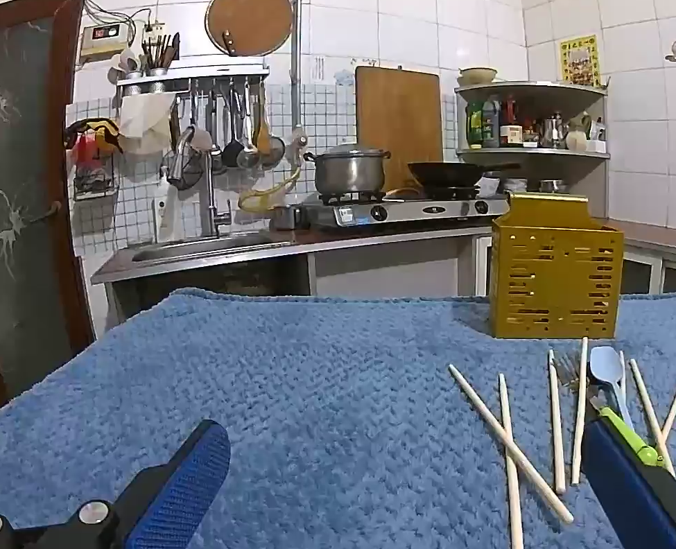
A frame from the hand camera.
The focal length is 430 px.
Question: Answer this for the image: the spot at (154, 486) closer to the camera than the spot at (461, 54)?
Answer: Yes.

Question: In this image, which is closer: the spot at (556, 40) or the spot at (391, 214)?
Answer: The nearer one is the spot at (391, 214).

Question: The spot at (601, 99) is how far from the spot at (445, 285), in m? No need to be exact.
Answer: I get 1.3 m.

